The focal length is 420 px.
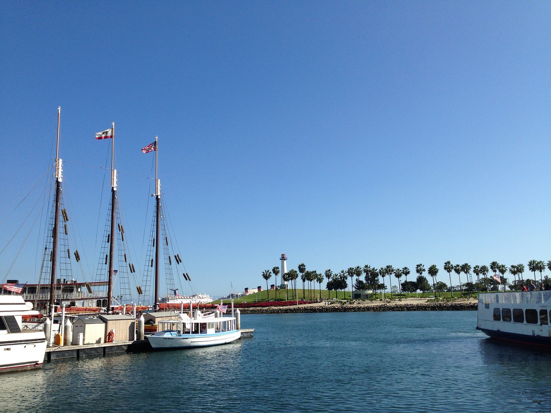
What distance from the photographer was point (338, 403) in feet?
91.1

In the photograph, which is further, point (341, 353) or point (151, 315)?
point (151, 315)

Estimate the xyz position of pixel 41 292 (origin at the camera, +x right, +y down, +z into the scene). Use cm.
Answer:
(-4356, 1599, 7750)

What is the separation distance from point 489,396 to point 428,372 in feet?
29.1

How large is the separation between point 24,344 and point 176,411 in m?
19.5

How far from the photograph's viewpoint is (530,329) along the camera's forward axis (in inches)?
1823

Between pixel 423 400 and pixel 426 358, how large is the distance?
1812 cm

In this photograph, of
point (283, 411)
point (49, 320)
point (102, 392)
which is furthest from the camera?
point (49, 320)

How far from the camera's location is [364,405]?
27203mm

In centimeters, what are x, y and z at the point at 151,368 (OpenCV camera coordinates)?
(-1223, 1601, 4100)

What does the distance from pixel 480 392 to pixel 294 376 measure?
15282 millimetres

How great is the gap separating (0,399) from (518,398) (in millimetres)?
34993

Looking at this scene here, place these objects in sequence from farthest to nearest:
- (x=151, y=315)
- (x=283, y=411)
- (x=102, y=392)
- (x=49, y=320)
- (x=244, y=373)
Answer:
(x=151, y=315)
(x=49, y=320)
(x=244, y=373)
(x=102, y=392)
(x=283, y=411)

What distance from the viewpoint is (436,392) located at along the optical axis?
29.5 metres

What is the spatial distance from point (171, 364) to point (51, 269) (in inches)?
882

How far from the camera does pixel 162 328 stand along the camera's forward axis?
59844mm

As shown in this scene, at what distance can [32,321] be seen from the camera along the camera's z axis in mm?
58500

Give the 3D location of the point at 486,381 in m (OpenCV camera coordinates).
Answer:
(16.47, 13.68, 32.47)

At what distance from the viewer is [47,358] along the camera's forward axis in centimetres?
4384

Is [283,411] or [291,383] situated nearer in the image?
[283,411]

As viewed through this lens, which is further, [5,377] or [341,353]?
[341,353]

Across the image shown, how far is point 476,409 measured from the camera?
83.1 ft

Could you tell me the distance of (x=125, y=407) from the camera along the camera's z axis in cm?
2738
